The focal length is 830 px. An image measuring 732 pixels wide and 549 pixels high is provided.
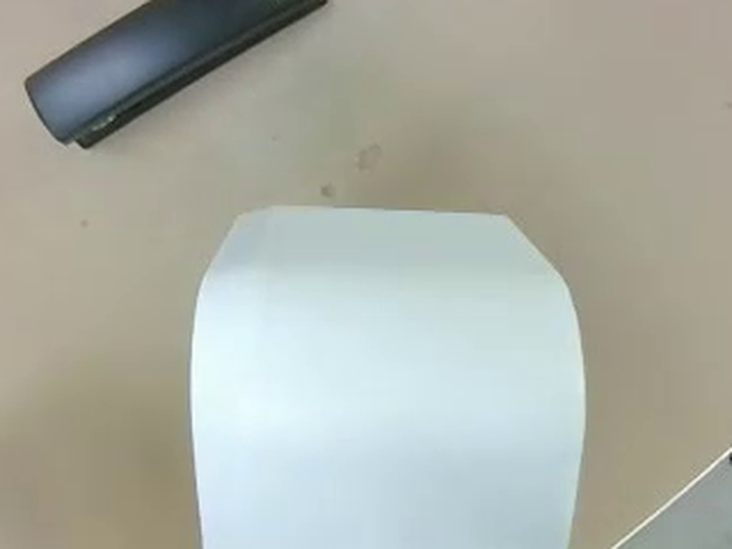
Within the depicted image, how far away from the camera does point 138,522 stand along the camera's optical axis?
15.25 inches

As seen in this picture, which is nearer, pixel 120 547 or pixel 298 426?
pixel 298 426

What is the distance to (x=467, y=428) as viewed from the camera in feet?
0.285

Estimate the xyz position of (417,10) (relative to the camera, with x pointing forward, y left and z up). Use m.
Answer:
(0.322, -0.021, 0.105)

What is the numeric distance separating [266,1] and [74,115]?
8.6cm

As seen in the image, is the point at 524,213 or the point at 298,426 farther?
the point at 524,213

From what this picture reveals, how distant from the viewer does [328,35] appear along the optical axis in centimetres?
32.7

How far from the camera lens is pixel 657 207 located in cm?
33.3

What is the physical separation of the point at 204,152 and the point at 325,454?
272 millimetres

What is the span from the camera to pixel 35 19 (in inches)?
13.06

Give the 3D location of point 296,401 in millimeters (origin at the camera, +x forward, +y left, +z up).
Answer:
(85, 7, -13)

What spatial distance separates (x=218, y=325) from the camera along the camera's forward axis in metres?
0.088

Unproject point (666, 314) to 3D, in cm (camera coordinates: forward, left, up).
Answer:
(34.4, -13.0, -1.6)

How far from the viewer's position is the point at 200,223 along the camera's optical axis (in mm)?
349

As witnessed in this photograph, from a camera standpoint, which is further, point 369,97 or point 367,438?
point 369,97

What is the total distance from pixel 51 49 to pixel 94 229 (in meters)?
0.082

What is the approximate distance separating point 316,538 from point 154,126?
0.921 ft

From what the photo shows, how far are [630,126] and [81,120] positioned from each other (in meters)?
0.218

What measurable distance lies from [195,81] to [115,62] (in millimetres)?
41

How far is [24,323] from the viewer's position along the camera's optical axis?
1.202ft

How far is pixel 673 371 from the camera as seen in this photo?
0.349 m
